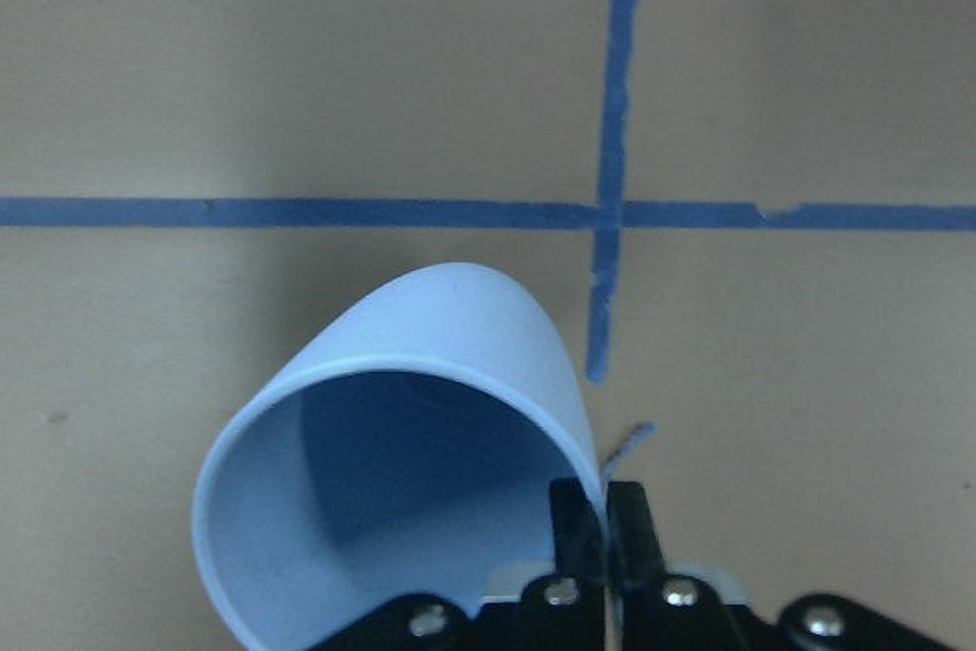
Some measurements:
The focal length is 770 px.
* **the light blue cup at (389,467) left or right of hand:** left
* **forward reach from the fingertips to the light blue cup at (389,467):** 59 mm
